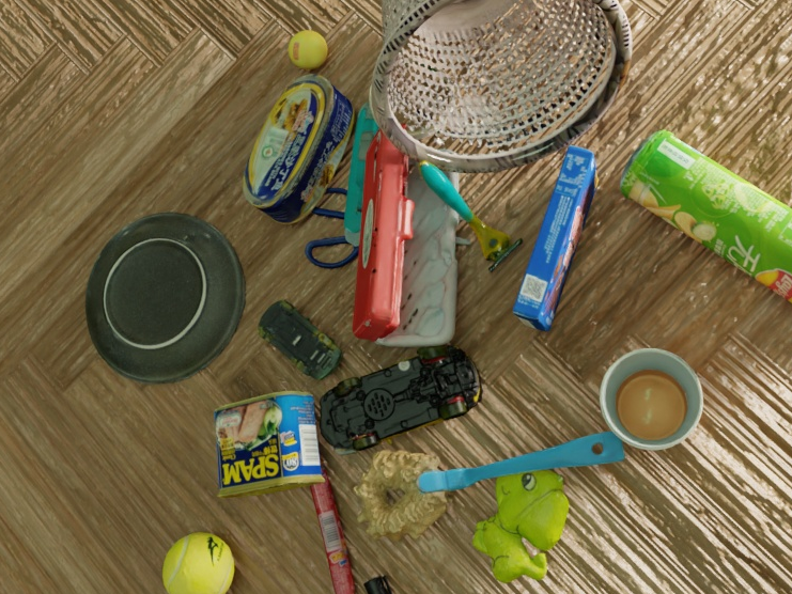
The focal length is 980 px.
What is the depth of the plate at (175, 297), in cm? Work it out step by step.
Edge pixels: (165, 212), (165, 383)
True size: about 17.4 cm
Apparent size = 383 - 212 = 171 px
Depth = focal length * true size / apparent size = 980 * 17.4 / 171 = 99.7 cm
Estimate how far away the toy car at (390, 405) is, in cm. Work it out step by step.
Edge pixels: (319, 425), (478, 370)
True size: about 15.6 cm
Apparent size = sqrt((478 - 319)^2 + (425 - 370)^2) = 168 px
Depth = focal length * true size / apparent size = 980 * 15.6 / 168 = 91.0 cm
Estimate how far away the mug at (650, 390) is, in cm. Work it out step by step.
Edge pixels: (599, 399), (703, 399)
True size: about 8.7 cm
Apparent size = 703 - 599 = 104 px
Depth = focal length * true size / apparent size = 980 * 8.7 / 104 = 82.0 cm
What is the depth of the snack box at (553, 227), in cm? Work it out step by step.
Edge pixels: (588, 149), (529, 323)
True size: about 16.6 cm
Apparent size = sqrt((588 - 529)^2 + (323 - 149)^2) = 184 px
Depth = focal length * true size / apparent size = 980 * 16.6 / 184 = 88.4 cm
